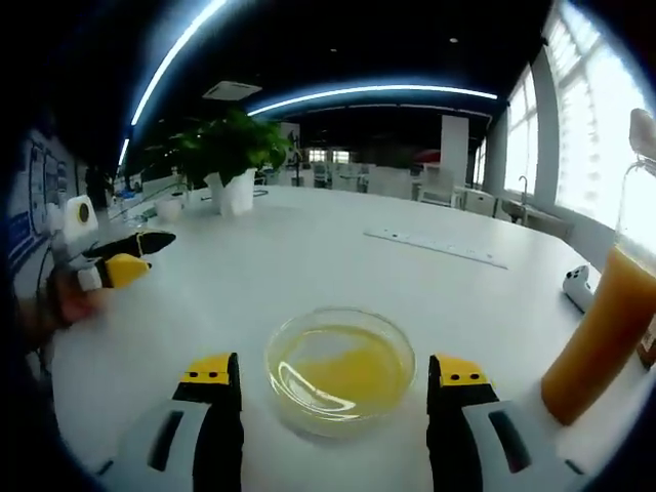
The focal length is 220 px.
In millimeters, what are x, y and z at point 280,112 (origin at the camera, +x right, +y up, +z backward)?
(-1501, 3633, -4575)

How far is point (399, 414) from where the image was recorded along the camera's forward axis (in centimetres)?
10.4

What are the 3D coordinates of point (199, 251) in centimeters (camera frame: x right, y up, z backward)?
(-24.7, 0.3, -32.8)

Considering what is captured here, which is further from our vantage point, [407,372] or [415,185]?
[415,185]

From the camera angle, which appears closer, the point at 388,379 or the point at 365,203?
the point at 388,379

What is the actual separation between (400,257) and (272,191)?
0.92m

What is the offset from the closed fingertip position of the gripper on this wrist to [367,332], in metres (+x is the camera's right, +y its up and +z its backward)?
(0.014, -0.013, -0.050)

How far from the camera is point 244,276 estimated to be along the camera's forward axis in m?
0.26

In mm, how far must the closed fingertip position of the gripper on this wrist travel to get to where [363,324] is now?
62

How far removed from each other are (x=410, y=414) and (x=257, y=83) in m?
4.41

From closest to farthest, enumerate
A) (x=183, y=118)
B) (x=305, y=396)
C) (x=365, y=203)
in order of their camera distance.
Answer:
(x=305, y=396), (x=365, y=203), (x=183, y=118)

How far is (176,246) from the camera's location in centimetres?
34.5

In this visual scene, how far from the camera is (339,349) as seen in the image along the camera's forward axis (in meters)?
0.16

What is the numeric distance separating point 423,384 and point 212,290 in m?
0.24

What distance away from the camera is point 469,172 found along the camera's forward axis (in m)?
4.46

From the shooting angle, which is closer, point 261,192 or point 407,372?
point 407,372

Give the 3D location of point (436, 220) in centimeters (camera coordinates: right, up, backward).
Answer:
(28.4, 9.5, -58.4)

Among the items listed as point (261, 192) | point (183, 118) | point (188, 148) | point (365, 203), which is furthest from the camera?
point (183, 118)

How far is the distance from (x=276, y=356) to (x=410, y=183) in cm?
264.7

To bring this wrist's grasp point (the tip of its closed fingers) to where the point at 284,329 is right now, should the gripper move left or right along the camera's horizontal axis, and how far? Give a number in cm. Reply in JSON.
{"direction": "left", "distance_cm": 5.9}

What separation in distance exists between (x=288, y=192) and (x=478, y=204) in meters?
2.42

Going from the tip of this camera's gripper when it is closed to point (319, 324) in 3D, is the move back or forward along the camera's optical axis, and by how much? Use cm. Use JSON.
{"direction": "forward", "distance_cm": 5.9}

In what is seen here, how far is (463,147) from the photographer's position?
4095 mm

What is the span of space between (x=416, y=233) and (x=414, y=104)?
498.6 cm

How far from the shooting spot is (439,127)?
13.543ft

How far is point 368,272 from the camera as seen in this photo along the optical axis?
285 millimetres

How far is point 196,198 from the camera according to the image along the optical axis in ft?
3.06
